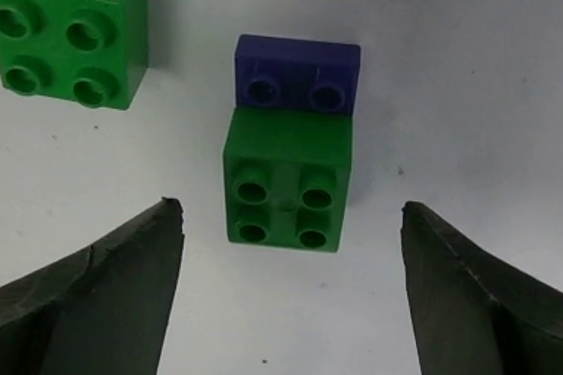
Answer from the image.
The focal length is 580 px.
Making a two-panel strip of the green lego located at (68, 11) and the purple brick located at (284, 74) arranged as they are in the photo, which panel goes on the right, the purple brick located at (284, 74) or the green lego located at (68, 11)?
the purple brick
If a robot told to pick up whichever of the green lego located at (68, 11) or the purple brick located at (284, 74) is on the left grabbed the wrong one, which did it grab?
the purple brick
